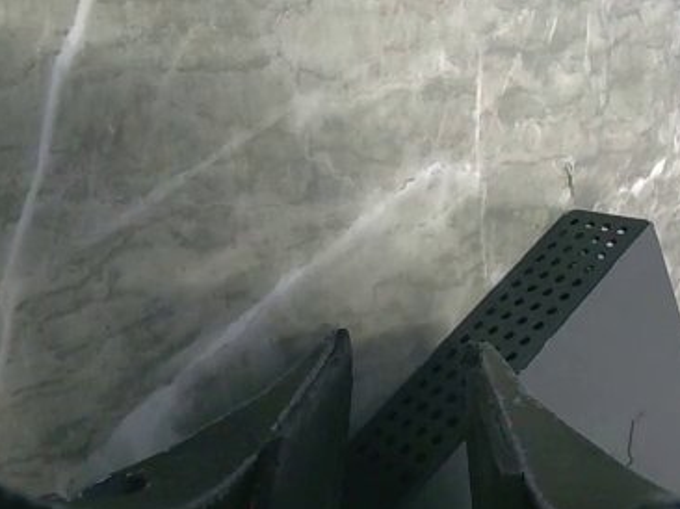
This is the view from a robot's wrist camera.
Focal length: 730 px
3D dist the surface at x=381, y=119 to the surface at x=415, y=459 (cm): 7.0
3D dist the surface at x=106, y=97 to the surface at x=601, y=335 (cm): 11.6
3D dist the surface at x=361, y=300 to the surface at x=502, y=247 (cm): 4.3
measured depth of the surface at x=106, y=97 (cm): 12.2
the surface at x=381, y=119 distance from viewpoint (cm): 15.2
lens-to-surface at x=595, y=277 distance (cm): 16.4
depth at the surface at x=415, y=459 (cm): 14.8
